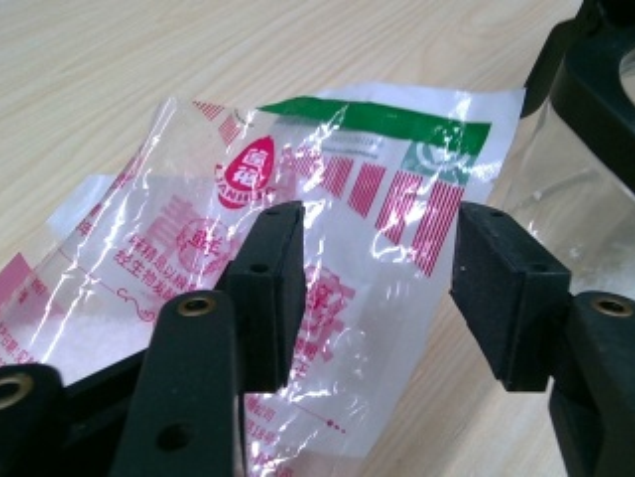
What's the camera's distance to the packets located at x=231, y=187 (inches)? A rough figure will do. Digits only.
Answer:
6
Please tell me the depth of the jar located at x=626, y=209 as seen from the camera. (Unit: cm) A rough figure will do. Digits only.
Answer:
13
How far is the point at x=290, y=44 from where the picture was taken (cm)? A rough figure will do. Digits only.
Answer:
28
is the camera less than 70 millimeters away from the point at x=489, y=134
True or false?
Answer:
false
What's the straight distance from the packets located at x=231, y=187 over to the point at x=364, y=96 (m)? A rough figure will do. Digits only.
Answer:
0.06
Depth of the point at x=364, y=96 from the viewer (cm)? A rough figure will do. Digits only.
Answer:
15
